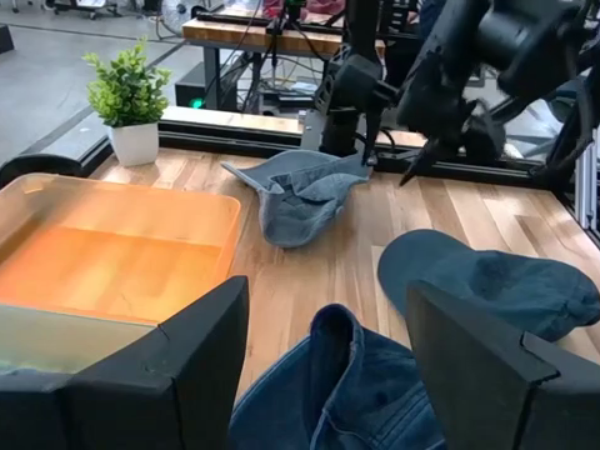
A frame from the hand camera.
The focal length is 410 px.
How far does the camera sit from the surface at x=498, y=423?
Maybe 6.7 cm.
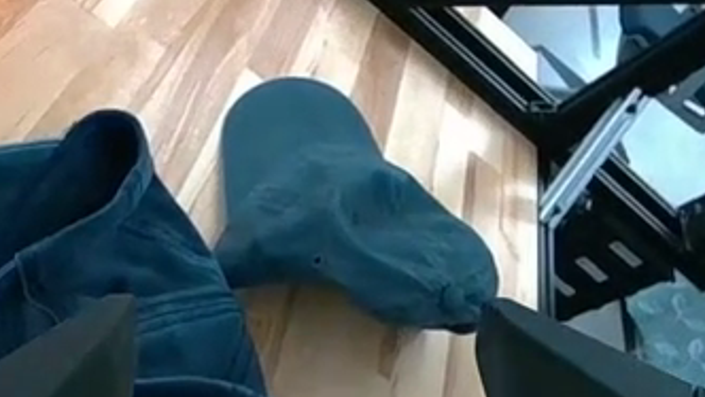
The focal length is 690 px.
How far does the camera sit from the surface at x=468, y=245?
Maybe 39.2 cm.
